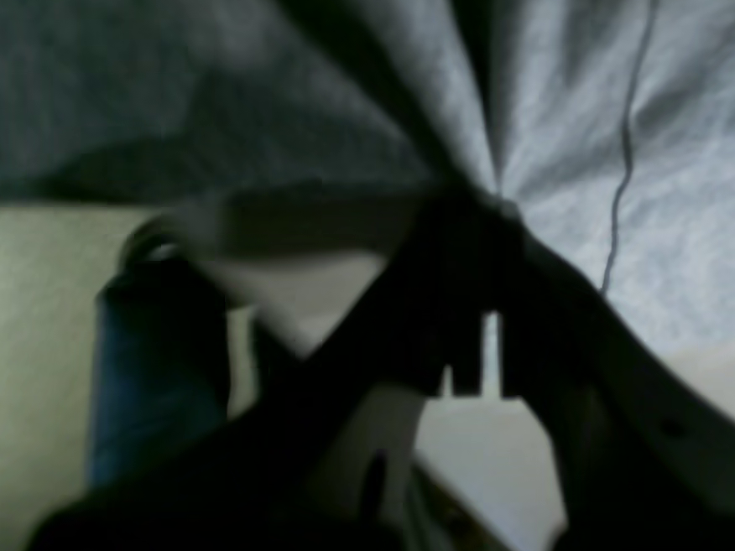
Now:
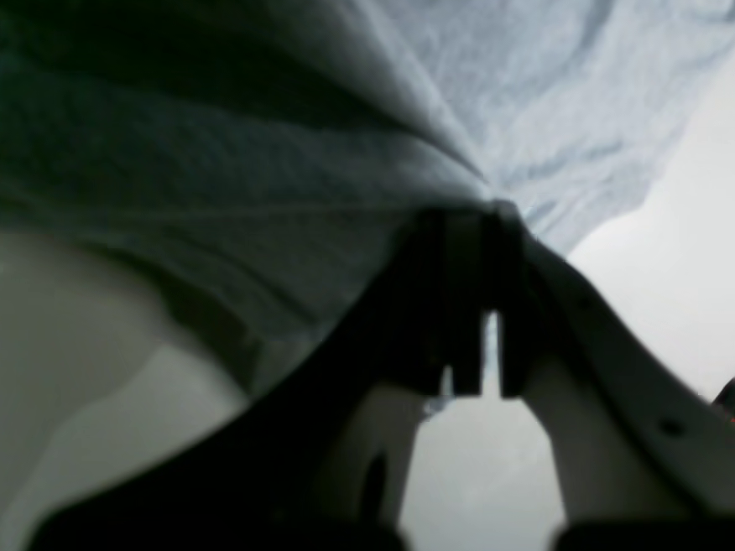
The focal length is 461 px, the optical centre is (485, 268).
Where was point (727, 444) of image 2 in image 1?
on the gripper
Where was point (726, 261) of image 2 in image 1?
out of view
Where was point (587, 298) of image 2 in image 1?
on the gripper
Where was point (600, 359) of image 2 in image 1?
on the gripper
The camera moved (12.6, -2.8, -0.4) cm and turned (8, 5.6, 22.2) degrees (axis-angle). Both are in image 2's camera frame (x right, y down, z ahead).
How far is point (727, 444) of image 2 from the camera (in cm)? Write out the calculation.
Same point in image 1: it moves with the camera, so can't triangulate
Estimated depth ≈ 5.5 cm
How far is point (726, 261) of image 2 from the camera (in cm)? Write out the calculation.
Same point in image 1: out of view, so can't triangulate
Estimated depth ≈ 44.8 cm
